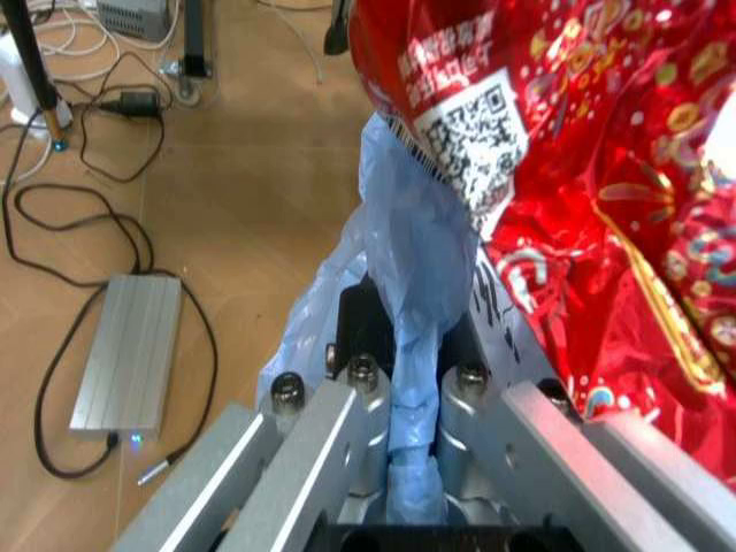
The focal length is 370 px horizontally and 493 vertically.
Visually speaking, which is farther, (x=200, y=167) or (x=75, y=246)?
(x=200, y=167)

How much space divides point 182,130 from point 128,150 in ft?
0.48

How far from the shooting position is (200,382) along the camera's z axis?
0.76m

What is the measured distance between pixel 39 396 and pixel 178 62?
2.358 ft

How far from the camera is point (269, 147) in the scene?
1124 mm

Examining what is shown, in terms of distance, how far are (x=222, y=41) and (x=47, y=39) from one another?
1.606ft

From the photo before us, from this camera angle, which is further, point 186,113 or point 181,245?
point 186,113

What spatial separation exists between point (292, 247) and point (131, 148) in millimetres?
478

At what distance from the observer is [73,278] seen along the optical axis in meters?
0.79

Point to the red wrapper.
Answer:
(598, 194)

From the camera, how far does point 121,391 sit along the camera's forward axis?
67.5cm

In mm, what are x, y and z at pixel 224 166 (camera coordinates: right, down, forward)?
(-392, -234, 1043)

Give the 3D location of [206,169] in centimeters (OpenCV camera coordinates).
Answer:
(-43.5, -22.2, 102.2)

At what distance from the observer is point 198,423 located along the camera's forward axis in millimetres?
725

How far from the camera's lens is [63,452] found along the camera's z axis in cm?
64.6

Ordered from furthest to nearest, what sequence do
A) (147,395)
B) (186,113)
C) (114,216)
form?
(186,113) > (114,216) > (147,395)

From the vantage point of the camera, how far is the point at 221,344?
2.651 feet

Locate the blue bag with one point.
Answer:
(420, 286)

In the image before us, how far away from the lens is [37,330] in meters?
0.72
